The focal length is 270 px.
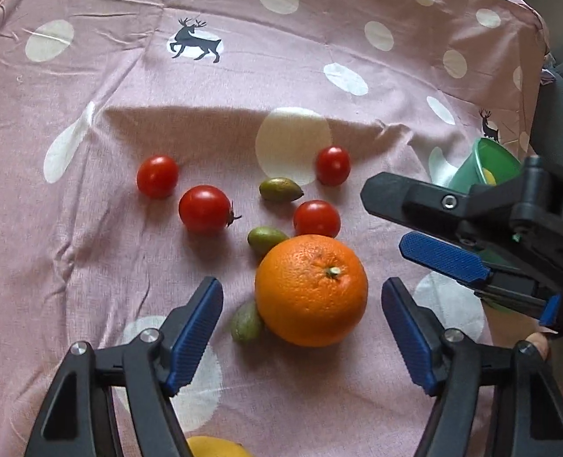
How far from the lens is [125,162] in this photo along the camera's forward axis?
0.159 m

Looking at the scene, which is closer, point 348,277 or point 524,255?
point 524,255

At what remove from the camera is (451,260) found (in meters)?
0.130

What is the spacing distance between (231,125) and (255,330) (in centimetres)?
14.2

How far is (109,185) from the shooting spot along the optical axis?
0.463ft

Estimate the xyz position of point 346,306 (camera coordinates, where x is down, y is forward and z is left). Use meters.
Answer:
(0.037, 0.122, -0.030)

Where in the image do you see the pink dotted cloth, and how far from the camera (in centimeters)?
(130, 92), 17.4 centimeters

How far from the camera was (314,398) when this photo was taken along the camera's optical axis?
5.41 inches

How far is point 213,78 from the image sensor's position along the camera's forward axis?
212mm

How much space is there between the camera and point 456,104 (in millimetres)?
411

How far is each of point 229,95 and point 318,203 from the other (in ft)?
0.385

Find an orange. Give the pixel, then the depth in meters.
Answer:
(311, 290), 0.121 meters

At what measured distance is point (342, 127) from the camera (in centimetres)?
21.6

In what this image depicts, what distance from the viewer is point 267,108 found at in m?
0.196

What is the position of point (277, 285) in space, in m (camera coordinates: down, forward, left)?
(0.027, 0.126, 0.002)

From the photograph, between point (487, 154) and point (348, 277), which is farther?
point (487, 154)

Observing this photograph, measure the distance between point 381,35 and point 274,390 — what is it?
1.757ft

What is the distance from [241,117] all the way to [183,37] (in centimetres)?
16.7

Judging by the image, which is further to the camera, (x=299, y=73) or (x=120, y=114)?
(x=299, y=73)
